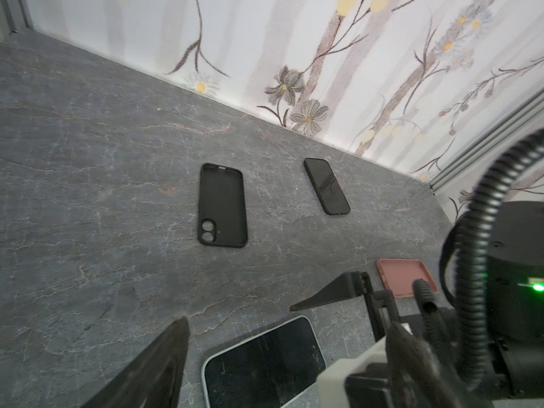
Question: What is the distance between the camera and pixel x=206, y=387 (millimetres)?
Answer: around 243 millimetres

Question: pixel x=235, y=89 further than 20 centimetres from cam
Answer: yes

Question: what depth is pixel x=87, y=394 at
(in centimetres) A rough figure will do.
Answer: around 22 centimetres

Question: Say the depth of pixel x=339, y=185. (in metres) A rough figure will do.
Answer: around 0.56 metres

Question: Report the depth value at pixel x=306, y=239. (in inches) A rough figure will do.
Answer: around 16 inches

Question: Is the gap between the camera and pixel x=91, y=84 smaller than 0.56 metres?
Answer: yes

